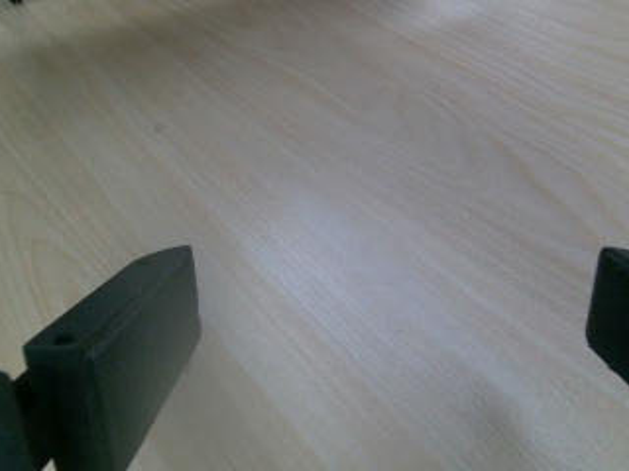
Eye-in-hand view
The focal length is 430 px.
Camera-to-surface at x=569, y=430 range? 0.129 meters.
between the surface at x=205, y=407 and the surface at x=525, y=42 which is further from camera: The surface at x=525, y=42.
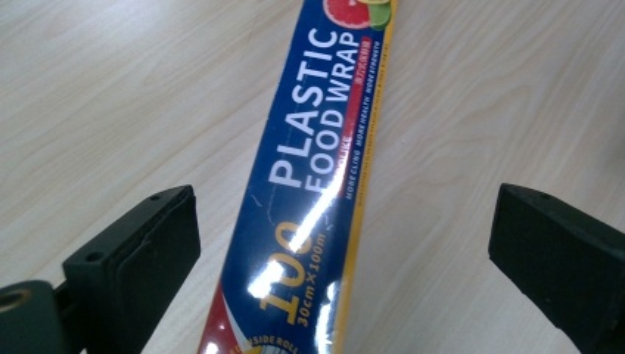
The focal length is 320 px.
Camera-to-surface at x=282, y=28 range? 0.220 meters.
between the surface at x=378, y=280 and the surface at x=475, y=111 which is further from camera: The surface at x=475, y=111.
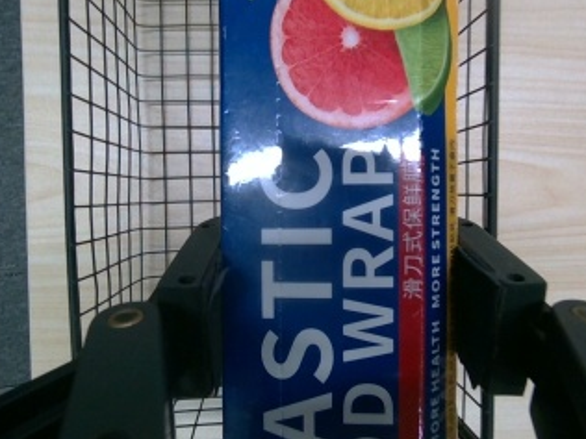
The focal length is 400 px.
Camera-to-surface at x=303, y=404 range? 0.079 meters.
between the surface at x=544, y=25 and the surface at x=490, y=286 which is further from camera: The surface at x=544, y=25.
